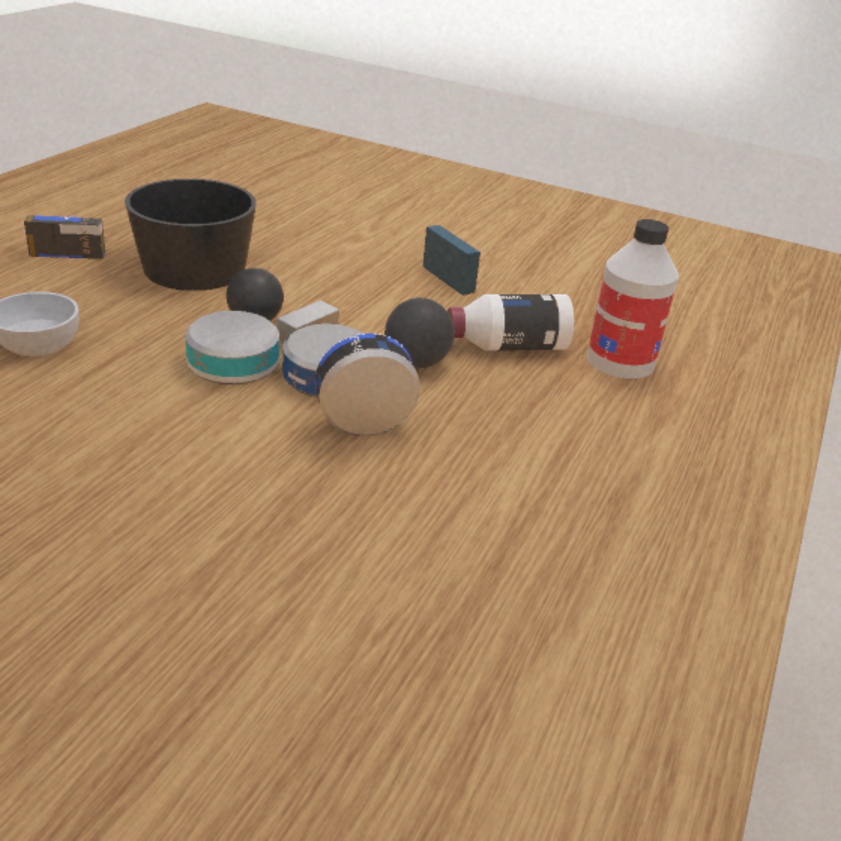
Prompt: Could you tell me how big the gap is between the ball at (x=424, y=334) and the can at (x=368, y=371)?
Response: Roughly 2.3 inches

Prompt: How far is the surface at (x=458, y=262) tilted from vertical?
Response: Roughly 0°

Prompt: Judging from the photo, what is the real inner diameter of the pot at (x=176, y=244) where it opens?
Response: Roughly 5.0 inches

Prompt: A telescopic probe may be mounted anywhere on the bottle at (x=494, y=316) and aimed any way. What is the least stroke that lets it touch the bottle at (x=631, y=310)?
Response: Roughly 0.8 inches

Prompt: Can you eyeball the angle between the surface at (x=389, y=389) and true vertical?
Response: Roughly 0°

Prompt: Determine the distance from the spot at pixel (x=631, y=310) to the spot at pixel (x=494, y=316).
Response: Roughly 5.1 inches

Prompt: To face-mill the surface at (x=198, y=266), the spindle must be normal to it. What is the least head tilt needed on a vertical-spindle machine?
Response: Roughly 80°

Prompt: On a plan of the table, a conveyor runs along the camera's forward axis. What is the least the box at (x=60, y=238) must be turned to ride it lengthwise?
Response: Roughly 81°

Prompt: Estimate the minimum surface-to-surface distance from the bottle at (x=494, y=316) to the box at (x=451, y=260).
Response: Roughly 3.4 inches

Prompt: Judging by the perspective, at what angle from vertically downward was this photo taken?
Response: Roughly 56°

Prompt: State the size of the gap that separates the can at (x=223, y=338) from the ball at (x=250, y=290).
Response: Roughly 0.5 inches

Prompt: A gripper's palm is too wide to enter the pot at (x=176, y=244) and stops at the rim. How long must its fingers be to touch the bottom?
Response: Roughly 2.9 inches

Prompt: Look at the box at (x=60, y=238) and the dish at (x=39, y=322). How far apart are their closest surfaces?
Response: Roughly 5.9 inches

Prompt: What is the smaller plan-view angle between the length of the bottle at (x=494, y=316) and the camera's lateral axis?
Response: Roughly 10°

